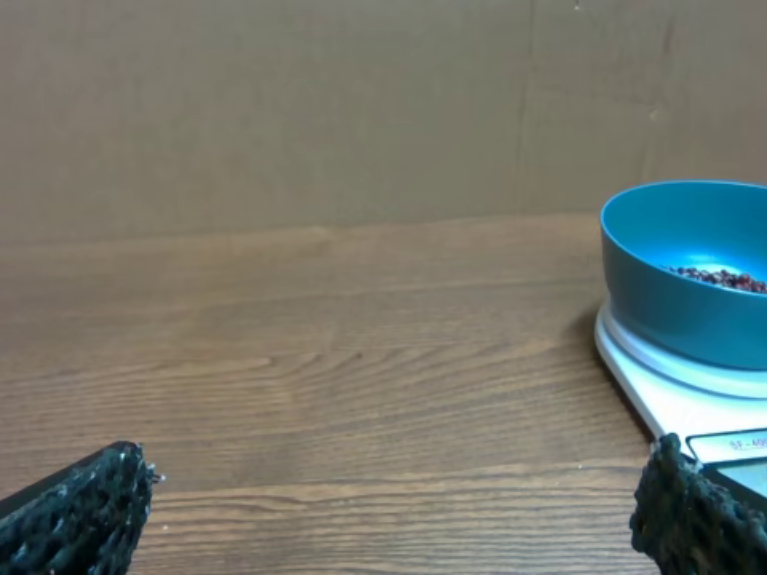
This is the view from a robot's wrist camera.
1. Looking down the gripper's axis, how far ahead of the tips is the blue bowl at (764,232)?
Around 29.0 cm
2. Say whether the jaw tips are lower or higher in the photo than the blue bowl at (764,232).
Lower
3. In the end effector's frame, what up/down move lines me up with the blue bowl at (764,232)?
Down 5.7 cm
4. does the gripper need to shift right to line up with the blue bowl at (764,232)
Yes
